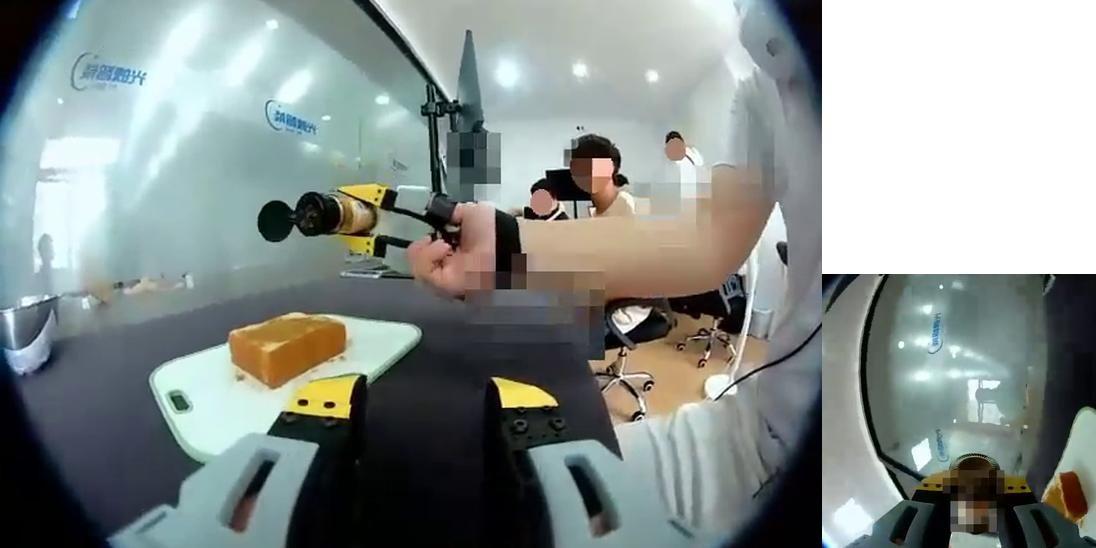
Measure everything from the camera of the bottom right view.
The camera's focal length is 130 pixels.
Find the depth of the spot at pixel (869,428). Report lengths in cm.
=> approx. 114.4 cm
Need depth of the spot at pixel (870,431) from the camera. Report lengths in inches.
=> approx. 45.7 in
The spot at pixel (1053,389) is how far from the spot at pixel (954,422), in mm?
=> approx. 509 mm
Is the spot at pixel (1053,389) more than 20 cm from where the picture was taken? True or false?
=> true
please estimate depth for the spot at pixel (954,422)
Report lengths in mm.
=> approx. 684 mm
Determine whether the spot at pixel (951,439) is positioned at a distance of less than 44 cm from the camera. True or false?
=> false
